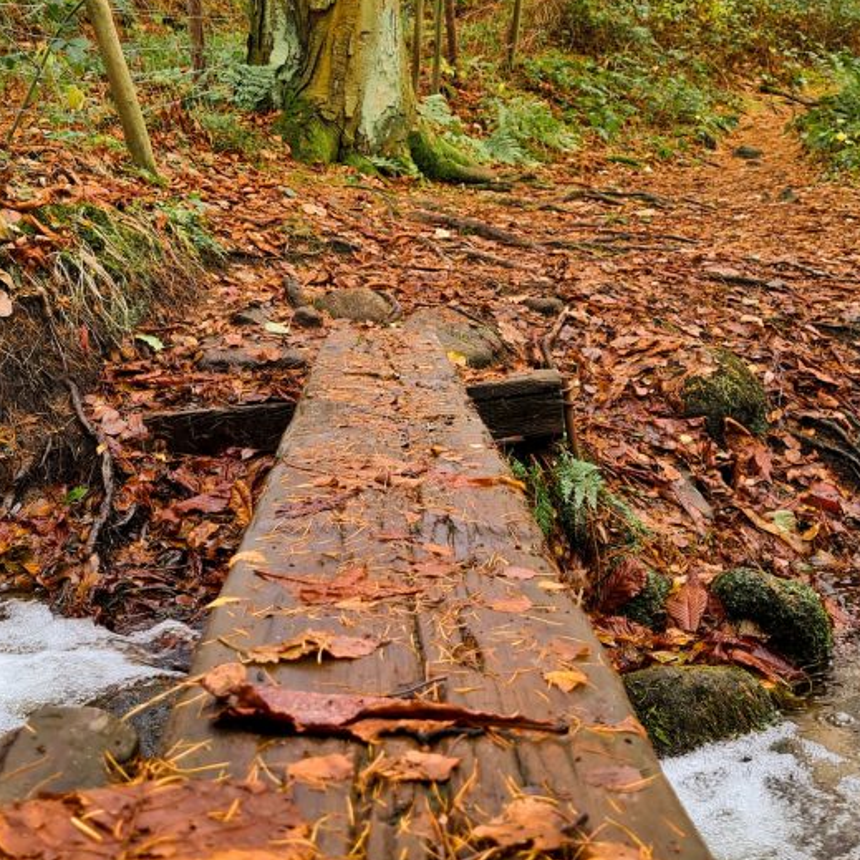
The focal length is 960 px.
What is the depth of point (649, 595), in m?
3.705
